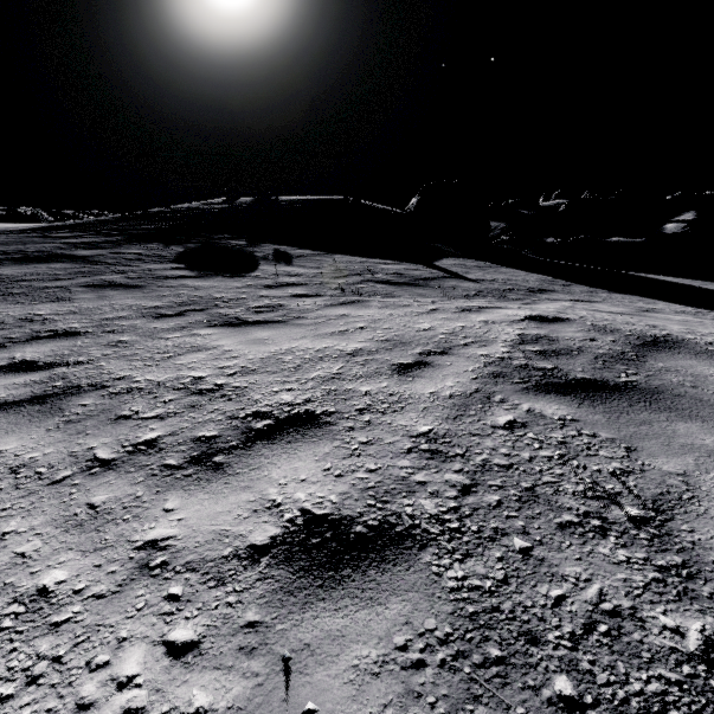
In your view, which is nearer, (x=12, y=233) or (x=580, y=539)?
(x=580, y=539)

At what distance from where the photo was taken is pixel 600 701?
1108 mm

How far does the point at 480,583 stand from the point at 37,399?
140 inches

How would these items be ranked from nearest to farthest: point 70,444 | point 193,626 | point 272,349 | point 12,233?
point 193,626, point 70,444, point 272,349, point 12,233

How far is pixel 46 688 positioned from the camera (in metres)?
1.15

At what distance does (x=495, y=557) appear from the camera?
1549 millimetres

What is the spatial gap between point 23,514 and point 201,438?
2.88 ft

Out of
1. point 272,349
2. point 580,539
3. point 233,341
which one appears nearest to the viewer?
point 580,539

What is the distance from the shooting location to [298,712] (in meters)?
1.08

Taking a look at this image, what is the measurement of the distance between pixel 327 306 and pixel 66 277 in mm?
6093

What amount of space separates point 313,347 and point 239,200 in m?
20.3

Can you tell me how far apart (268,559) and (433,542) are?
686 mm

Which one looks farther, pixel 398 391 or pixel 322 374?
pixel 322 374

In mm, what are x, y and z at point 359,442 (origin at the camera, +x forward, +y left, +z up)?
(2286, -15, -510)

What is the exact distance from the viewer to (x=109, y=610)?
1366 millimetres

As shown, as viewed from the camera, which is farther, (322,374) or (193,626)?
(322,374)

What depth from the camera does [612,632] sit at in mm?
1282

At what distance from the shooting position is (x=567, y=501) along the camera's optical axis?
1838 mm

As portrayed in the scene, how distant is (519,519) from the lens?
1.73 metres

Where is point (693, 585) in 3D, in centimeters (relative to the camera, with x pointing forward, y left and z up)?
(144, -129, -87)

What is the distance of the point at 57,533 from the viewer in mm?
1729

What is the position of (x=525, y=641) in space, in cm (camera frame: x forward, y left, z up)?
(126, -56, -94)

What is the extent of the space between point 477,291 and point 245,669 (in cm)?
790
